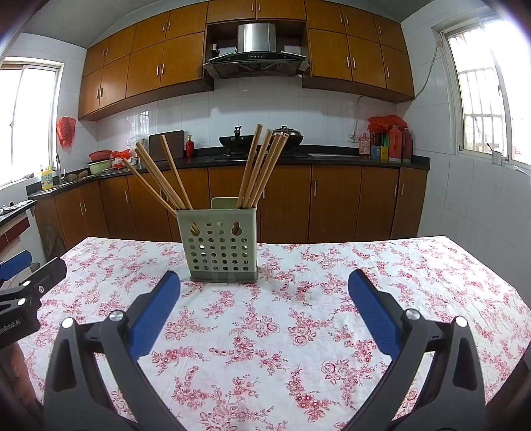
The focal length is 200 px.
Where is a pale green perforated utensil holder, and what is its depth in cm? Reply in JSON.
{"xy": [222, 255], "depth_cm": 34.1}
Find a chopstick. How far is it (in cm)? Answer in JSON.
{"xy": [238, 204], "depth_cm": 30.7}
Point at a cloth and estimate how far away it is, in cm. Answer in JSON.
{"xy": [281, 352], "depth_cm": 21.6}
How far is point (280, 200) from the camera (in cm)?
151.9
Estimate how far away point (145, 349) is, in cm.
6.3
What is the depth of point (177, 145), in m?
1.843
